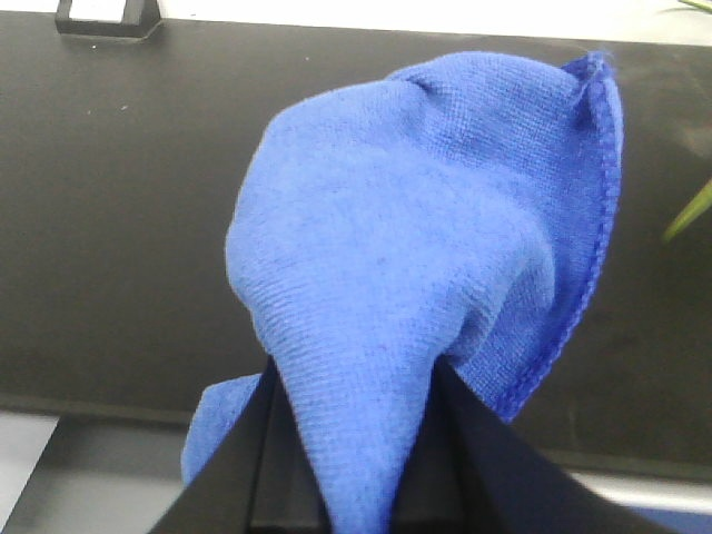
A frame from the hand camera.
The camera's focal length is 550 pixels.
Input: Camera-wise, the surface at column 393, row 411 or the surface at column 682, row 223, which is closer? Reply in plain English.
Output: Closer: the surface at column 393, row 411
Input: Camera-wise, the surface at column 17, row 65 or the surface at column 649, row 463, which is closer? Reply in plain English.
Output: Closer: the surface at column 649, row 463
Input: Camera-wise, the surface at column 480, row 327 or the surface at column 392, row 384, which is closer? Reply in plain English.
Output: Closer: the surface at column 392, row 384
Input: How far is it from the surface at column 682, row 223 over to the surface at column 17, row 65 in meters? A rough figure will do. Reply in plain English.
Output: About 0.91 meters, straight-line.
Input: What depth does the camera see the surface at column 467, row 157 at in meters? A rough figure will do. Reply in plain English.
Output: I'd estimate 0.12 meters.
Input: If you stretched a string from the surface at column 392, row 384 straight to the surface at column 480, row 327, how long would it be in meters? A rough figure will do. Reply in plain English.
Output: ~0.03 meters
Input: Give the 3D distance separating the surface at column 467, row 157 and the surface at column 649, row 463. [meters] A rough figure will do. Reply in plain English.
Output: I'd say 0.36 meters.
